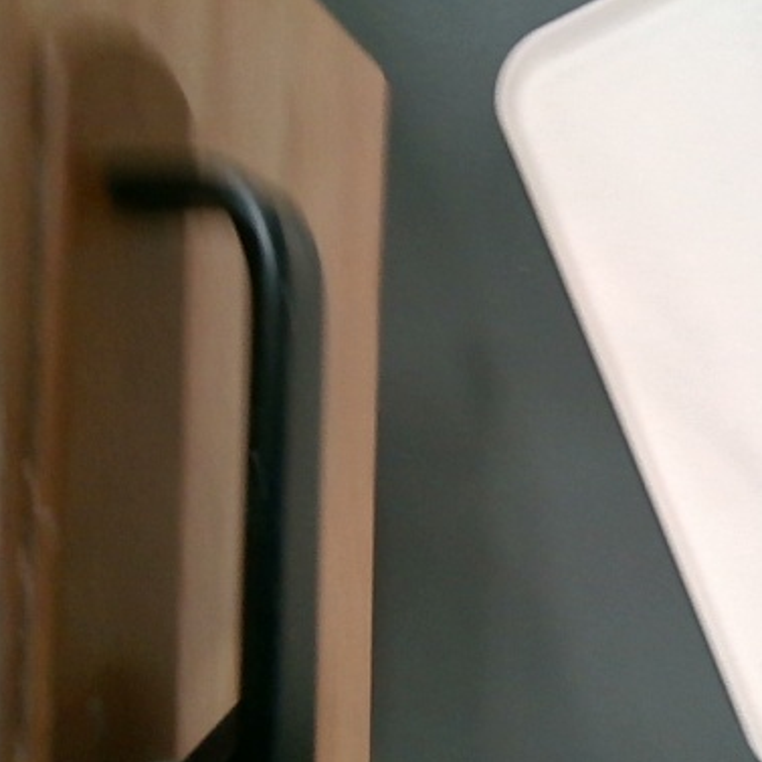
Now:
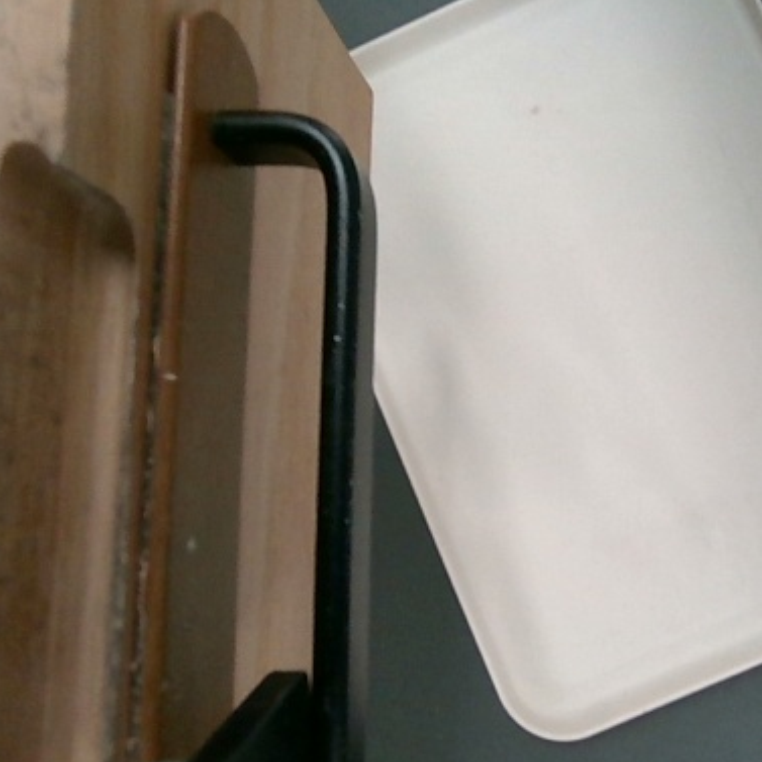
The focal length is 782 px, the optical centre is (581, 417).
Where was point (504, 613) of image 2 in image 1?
[749, 646]
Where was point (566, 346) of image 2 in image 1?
out of view
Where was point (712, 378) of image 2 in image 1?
out of view
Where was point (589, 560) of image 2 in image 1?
out of view
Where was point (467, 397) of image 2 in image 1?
[713, 404]
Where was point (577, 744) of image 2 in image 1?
out of view
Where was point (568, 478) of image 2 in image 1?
out of view
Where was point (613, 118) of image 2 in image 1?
out of view
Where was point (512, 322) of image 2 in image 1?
out of view
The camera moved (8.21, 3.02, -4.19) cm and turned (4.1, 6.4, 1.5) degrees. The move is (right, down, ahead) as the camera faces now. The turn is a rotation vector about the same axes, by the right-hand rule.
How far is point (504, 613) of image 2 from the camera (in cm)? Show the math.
In image 1: (749, 646)
Lens distortion: small
With the camera's turn undone = (749, 646) rotated by (-4.1, -6.4, -1.5) degrees = (669, 700)
Disparity in x = 669 - 504 = 165 px
Pixels from centre = 669 - 581 = 88 px
Depth = (focal length · move right - pixels from centre · move ahead) / disparity = (782 · 8.21 - 88 · (-4.19)) / 165 = (6420.22 - (-368.72)) / 165 = 6788.94 / 165 = 41.1 cm
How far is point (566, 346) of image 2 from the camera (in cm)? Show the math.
In image 1: out of view, so can't triangulate
Depth by eye ≈ 41.3 cm
